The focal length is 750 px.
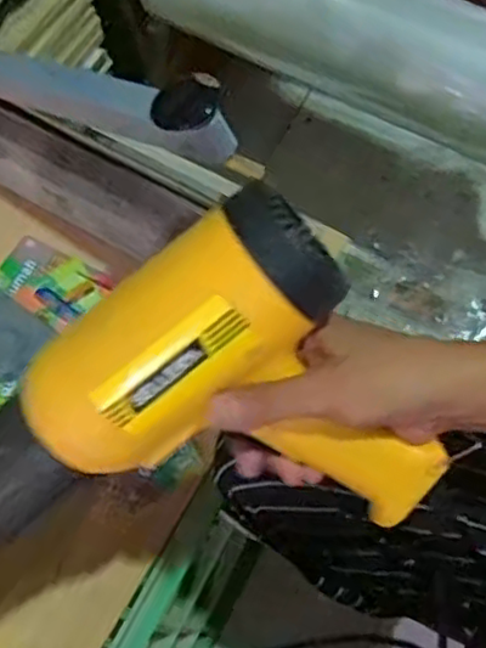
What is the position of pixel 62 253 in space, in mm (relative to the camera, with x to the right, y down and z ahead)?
(-157, -64, 698)

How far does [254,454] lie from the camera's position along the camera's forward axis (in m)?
0.388

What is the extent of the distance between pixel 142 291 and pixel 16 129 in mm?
372

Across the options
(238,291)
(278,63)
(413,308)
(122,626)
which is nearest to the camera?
(238,291)

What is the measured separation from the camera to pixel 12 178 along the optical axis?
0.693 meters

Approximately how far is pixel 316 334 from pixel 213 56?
0.696m

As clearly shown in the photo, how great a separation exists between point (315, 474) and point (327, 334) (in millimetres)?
73

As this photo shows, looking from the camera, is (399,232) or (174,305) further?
(399,232)

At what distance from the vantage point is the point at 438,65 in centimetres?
72.3

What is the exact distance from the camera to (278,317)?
329mm

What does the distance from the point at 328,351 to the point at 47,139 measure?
1.252ft

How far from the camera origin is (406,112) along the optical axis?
2.466ft

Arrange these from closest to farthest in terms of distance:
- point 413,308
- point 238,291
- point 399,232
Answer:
point 238,291
point 413,308
point 399,232

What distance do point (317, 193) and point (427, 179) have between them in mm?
155

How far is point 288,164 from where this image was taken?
103.7 centimetres

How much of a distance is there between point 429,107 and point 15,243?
0.418 meters

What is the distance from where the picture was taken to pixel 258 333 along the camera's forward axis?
0.332 metres

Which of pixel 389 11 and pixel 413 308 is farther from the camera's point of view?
pixel 413 308

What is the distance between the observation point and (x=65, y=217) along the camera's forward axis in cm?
70.7

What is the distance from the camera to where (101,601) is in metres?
0.587

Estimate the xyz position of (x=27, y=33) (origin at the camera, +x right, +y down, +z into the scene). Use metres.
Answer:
(-0.226, -0.310, 0.824)

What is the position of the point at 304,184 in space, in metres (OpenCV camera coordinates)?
(0.087, -0.196, 1.045)
